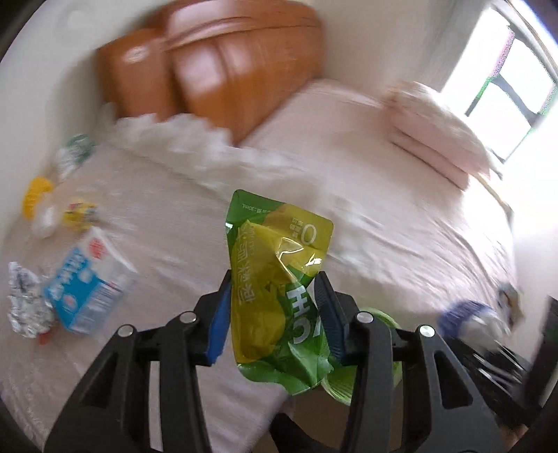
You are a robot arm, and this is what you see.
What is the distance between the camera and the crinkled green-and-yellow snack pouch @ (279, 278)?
approximately 100mm
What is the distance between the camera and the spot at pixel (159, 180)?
approximately 265mm
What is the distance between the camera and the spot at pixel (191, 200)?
approximately 254mm
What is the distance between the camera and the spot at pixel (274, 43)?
approximately 618mm
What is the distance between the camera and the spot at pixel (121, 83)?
approximately 267mm
